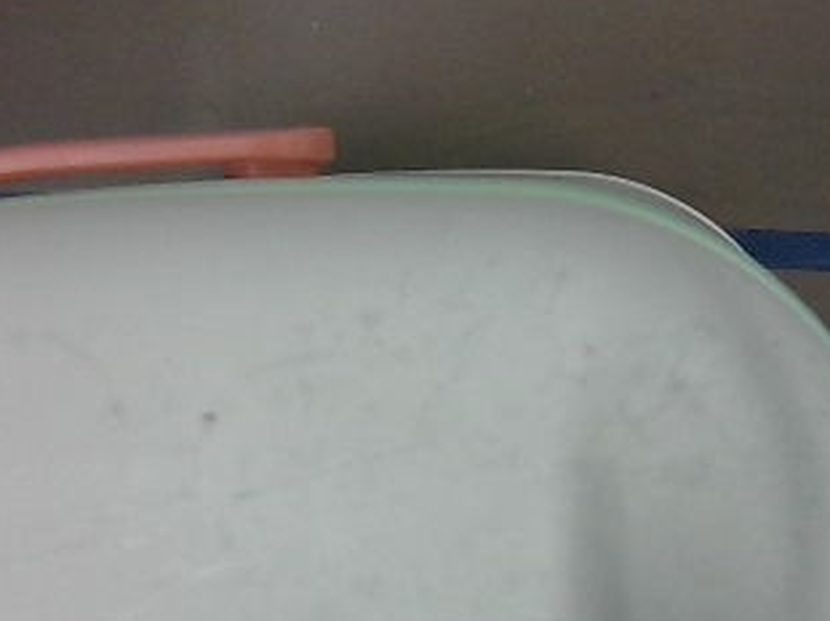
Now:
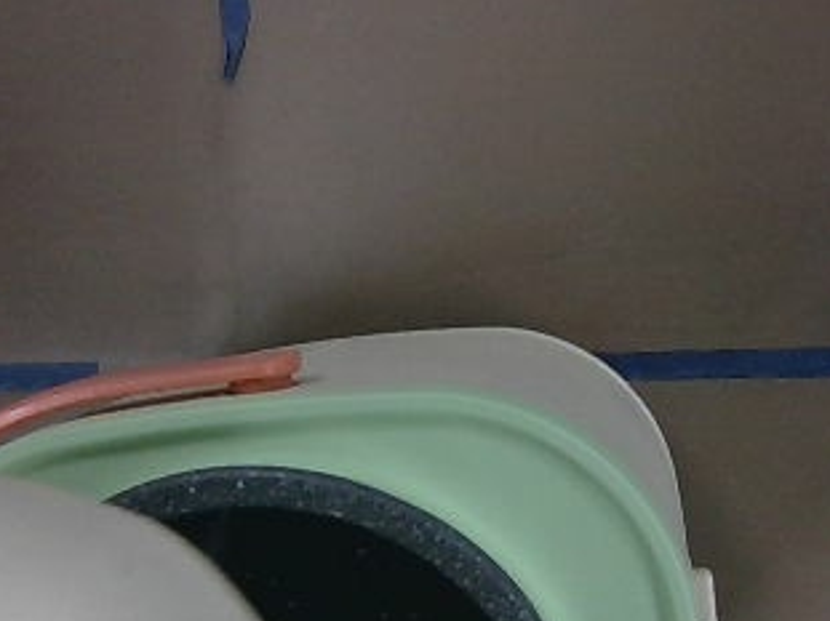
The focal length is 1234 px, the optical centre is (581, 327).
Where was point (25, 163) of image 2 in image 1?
out of view
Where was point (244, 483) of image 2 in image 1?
moved
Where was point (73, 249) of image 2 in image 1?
[25, 42]
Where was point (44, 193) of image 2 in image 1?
out of view
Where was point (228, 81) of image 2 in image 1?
out of view
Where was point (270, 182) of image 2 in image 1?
out of view
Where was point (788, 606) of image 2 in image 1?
out of view
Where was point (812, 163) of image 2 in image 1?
out of view
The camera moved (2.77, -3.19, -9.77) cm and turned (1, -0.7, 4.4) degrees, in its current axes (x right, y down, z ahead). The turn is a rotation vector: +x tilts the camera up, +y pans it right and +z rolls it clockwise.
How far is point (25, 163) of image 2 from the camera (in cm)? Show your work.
In image 1: out of view, so can't triangulate
Depth: about 42.8 cm
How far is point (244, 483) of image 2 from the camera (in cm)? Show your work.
In image 1: it moved, so can't triangulate
Depth: about 25.2 cm
